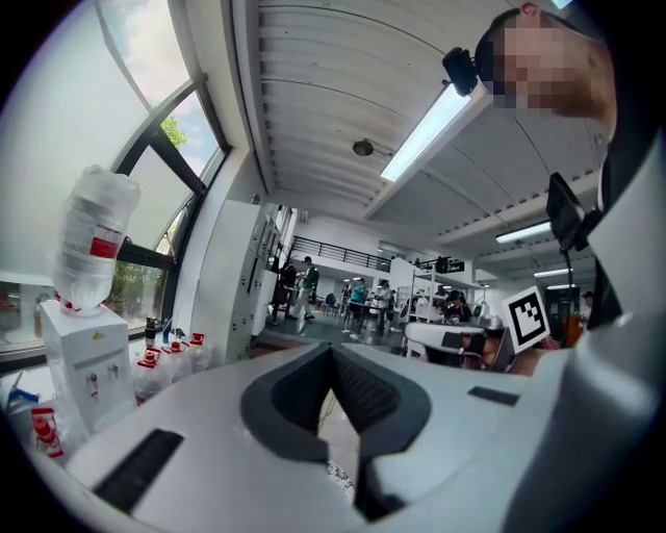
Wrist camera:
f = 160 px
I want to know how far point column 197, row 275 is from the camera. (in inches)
48.2in
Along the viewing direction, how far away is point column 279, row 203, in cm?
272.5cm
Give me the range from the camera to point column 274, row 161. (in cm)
206.2cm
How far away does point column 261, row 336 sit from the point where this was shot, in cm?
225.9cm
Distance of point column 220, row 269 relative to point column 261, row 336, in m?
1.484m
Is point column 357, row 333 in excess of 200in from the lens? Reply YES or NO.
NO
